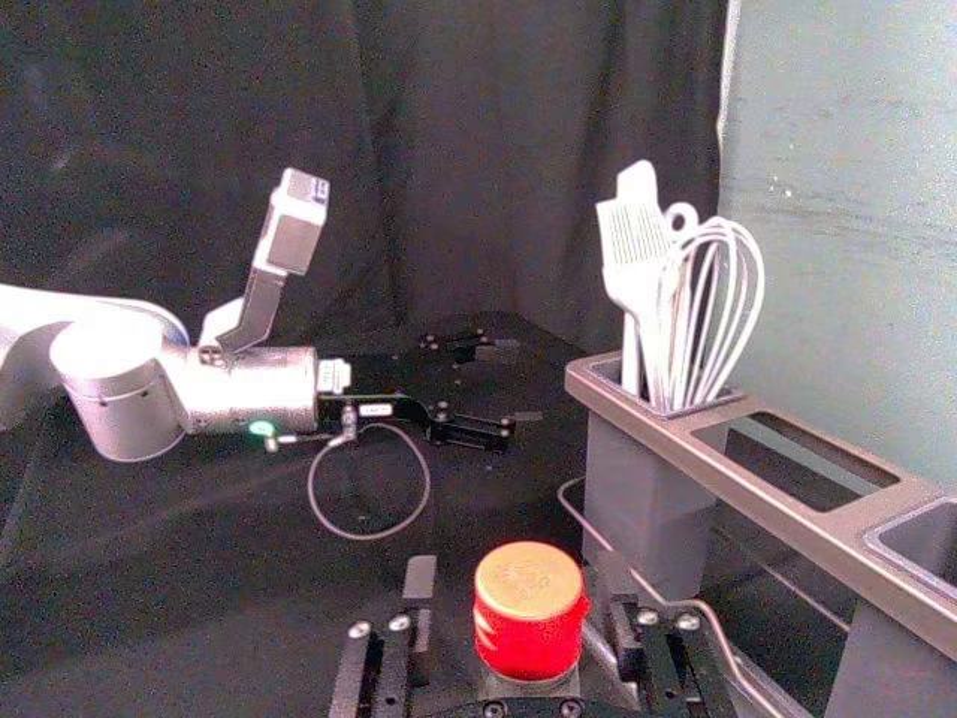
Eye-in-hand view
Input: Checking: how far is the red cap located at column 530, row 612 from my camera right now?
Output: around 14.6 centimeters
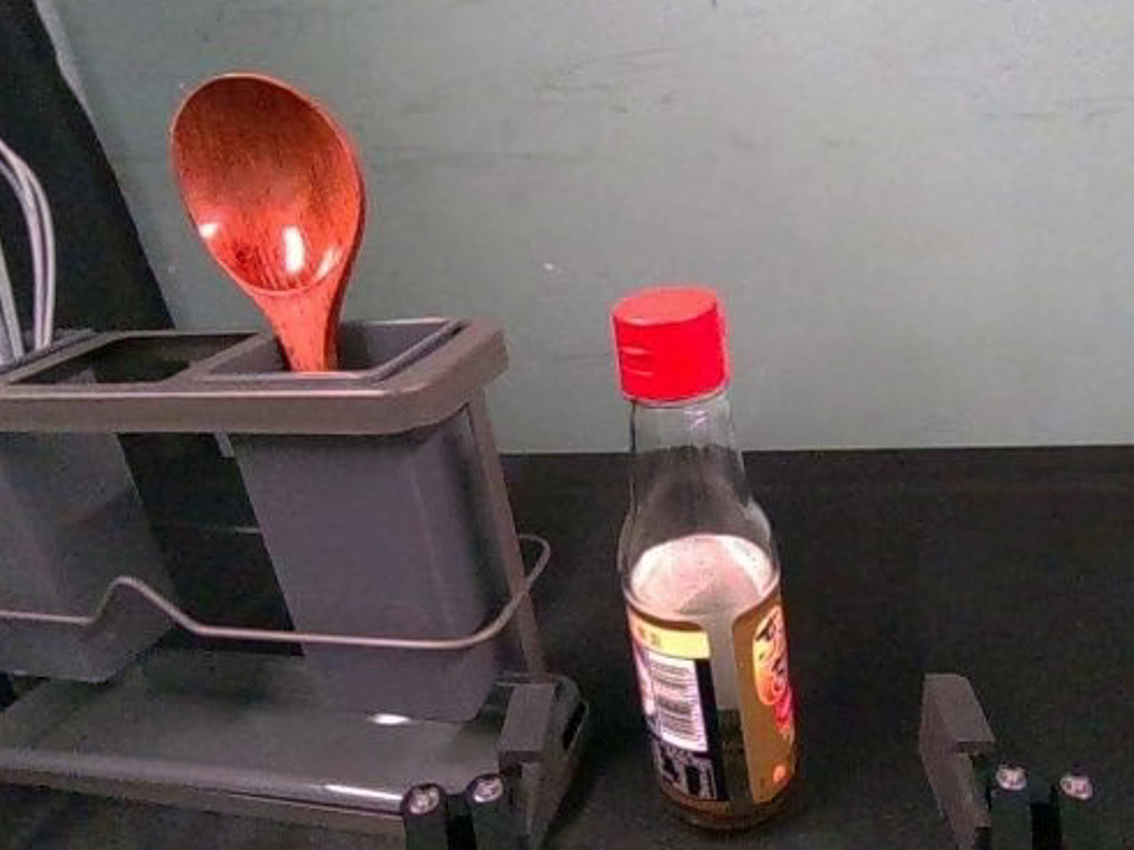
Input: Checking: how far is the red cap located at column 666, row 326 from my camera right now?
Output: around 23.5 centimeters
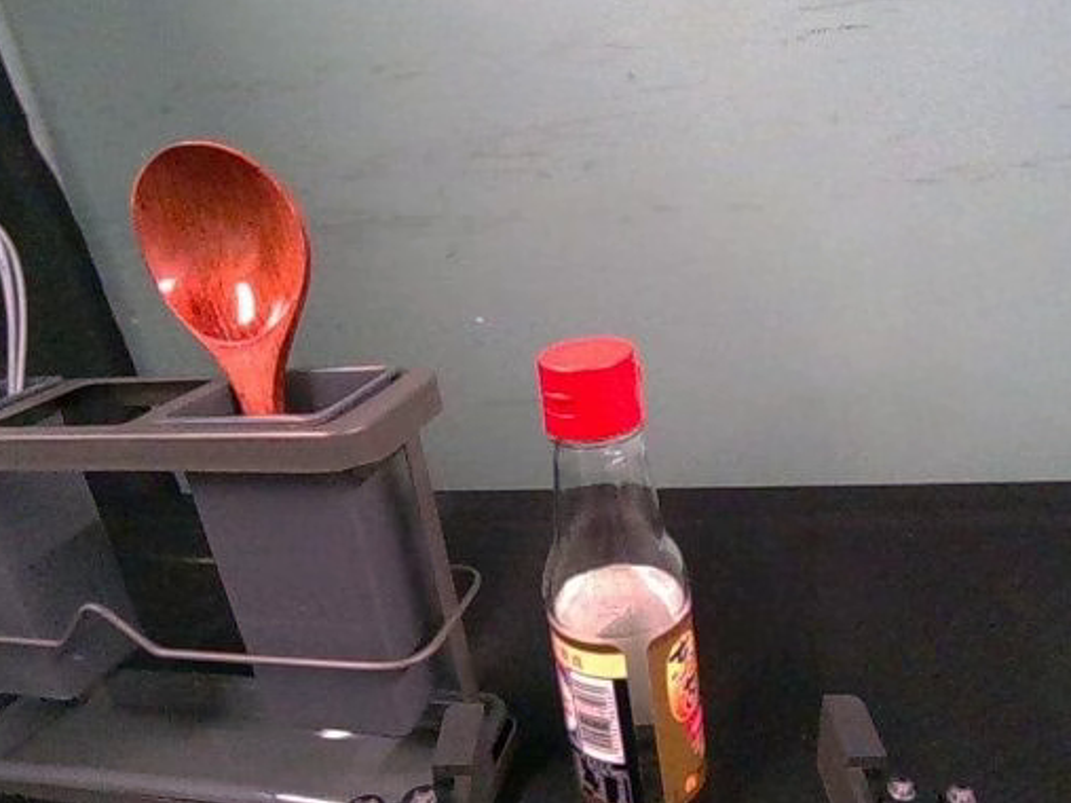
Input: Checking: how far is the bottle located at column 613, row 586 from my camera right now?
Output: around 25.1 centimeters
